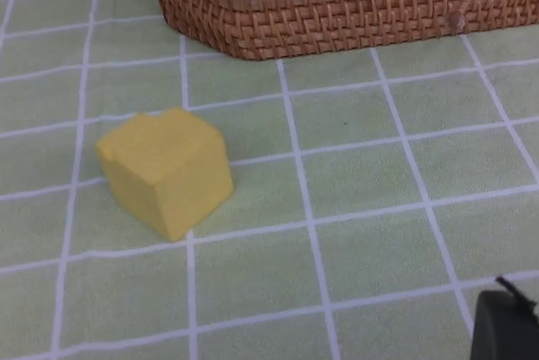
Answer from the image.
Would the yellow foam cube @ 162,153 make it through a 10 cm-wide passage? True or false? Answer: true
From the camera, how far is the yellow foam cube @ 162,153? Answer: 24.7 cm
